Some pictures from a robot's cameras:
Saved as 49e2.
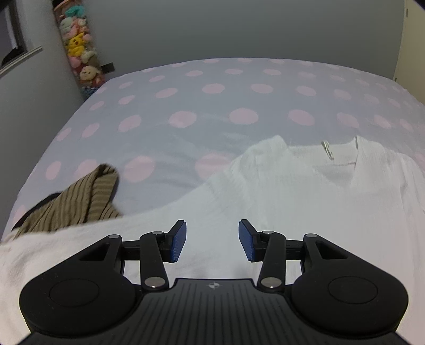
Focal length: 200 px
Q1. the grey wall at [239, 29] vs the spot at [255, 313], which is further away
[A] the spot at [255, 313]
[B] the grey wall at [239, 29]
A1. [B] the grey wall at [239, 29]

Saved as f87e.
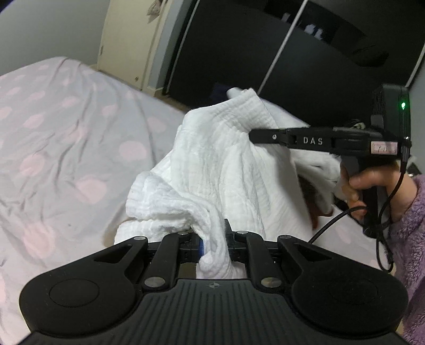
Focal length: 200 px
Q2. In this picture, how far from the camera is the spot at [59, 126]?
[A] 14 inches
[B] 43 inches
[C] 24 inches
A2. [A] 14 inches

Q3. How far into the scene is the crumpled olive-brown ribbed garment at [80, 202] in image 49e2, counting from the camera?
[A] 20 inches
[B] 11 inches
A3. [B] 11 inches

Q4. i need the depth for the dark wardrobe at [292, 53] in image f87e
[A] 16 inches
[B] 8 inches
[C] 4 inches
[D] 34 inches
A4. [D] 34 inches

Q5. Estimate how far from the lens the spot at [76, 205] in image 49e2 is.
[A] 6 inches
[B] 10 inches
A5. [B] 10 inches

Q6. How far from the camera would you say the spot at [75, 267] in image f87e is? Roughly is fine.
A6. 2 inches

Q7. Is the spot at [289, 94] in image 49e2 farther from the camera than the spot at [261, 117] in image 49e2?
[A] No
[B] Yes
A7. [B] Yes

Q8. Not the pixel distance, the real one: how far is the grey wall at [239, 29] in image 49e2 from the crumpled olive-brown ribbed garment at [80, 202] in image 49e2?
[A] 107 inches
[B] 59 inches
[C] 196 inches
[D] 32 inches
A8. [B] 59 inches

